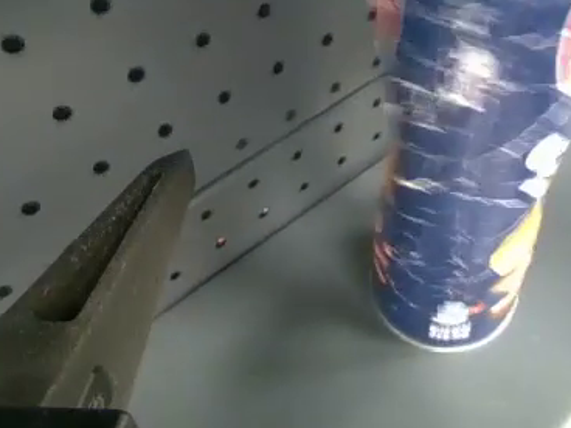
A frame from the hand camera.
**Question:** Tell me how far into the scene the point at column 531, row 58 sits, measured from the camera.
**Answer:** about 9.5 centimeters

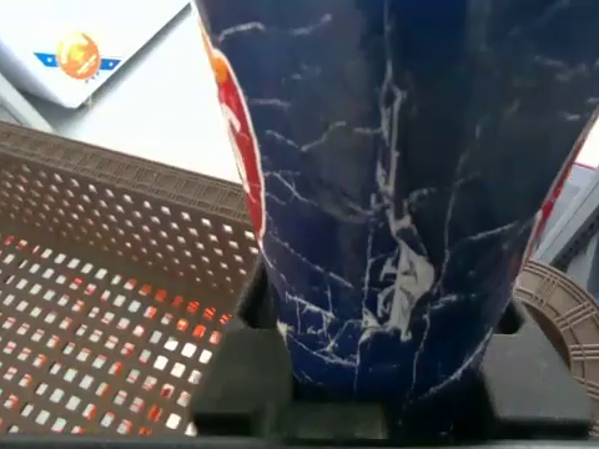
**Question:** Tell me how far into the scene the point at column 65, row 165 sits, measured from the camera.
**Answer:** about 22.0 centimeters

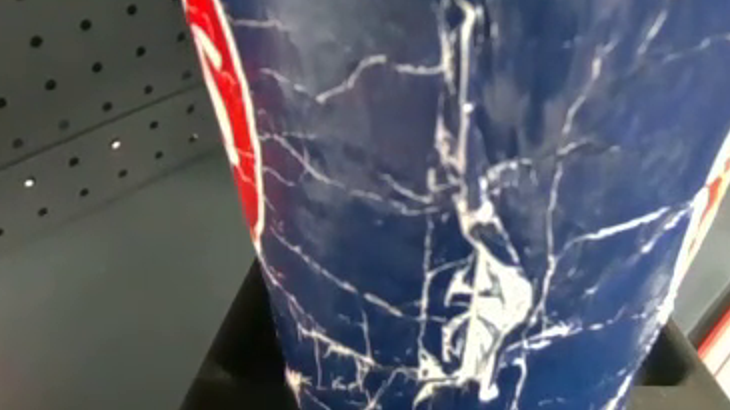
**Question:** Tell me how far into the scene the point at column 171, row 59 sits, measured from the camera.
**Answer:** about 36.3 centimeters

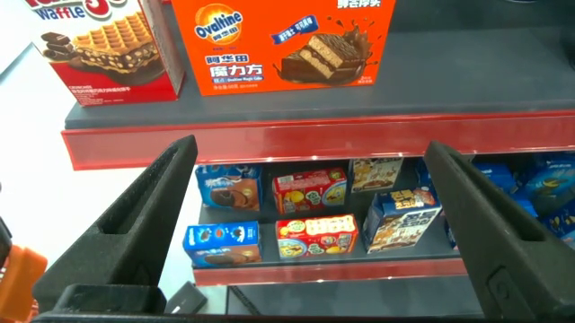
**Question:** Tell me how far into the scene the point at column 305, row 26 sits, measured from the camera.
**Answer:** about 23.3 centimeters

